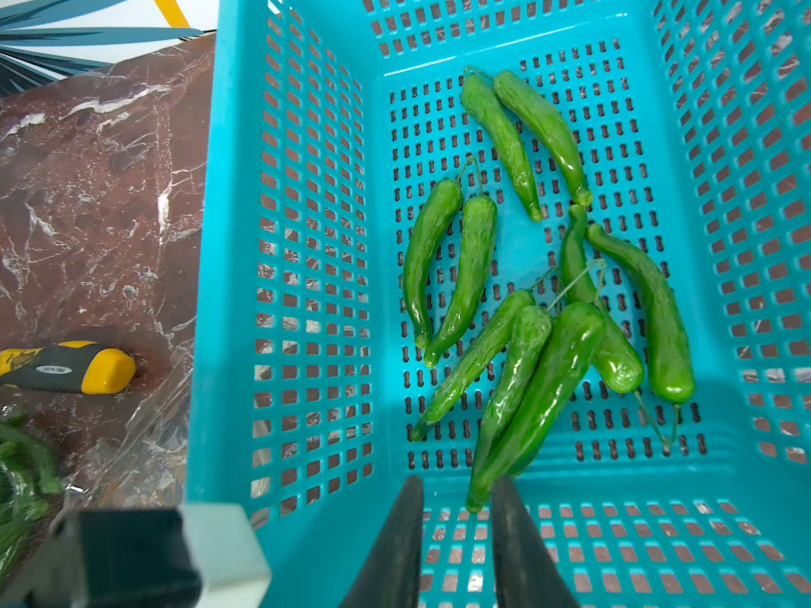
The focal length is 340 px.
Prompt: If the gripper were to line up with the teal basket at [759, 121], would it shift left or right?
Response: right

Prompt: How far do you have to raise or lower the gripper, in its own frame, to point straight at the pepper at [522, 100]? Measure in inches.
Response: up: 3.8

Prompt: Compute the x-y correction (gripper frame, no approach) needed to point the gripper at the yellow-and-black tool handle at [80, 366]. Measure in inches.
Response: left: 10.8, down: 2.5

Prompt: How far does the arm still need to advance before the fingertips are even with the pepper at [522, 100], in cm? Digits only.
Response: 18.1

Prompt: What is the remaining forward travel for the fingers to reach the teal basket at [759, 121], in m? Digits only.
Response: 0.110

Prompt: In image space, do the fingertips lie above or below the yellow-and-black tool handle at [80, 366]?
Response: below

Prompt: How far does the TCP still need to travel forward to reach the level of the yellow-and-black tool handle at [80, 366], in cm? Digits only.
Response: 13.6

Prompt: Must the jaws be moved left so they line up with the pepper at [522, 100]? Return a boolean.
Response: false

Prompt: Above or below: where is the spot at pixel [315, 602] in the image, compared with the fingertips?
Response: below

